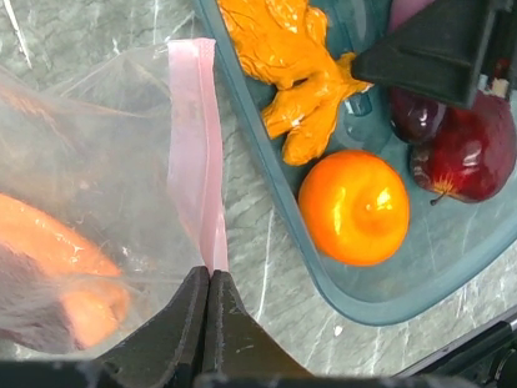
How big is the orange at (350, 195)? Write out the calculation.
Real span ≈ 8.4 cm
Opposite edges: (333, 153), (378, 262)
Apparent span = √((378 − 333)² + (262 − 153)²) = 118 px
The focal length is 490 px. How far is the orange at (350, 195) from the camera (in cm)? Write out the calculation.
Distance from the camera = focal length × real span ÷ apparent span = 490 × 8.4 ÷ 118 = 34.9 cm
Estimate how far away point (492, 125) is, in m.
0.373
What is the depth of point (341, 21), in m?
0.370
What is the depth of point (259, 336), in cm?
9.3
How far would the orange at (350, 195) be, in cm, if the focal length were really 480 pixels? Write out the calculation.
Distance from the camera = focal length × real span ÷ apparent span = 480 × 8.4 ÷ 118 = 34.2 cm
